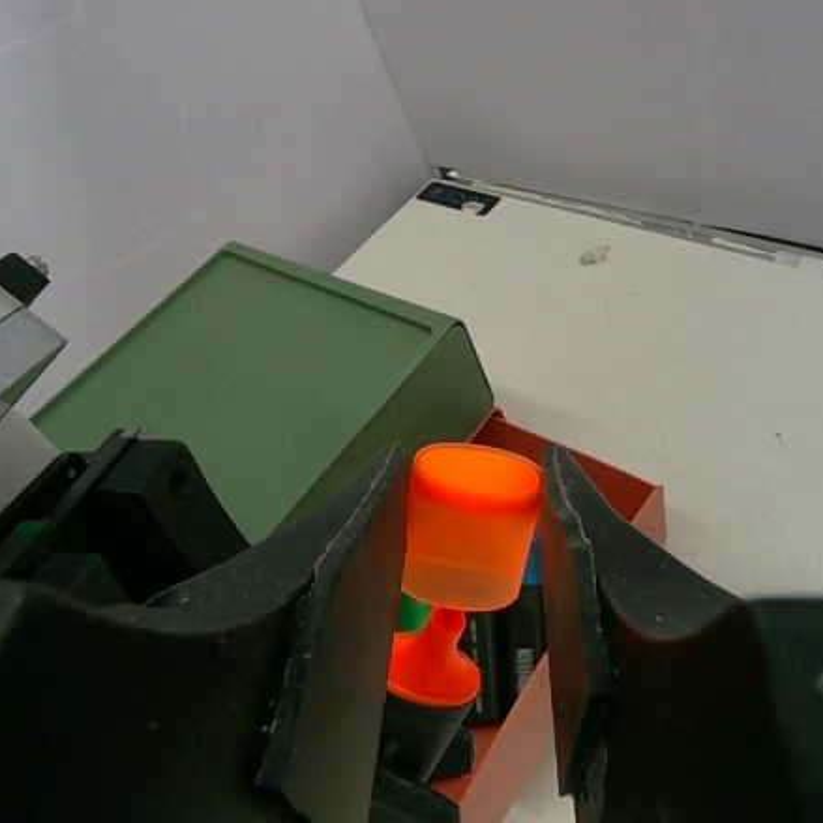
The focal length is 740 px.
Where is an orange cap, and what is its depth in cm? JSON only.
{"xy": [475, 493], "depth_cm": 13.2}
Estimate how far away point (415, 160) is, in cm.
90.4
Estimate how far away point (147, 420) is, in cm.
38.7
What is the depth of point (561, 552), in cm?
9.6
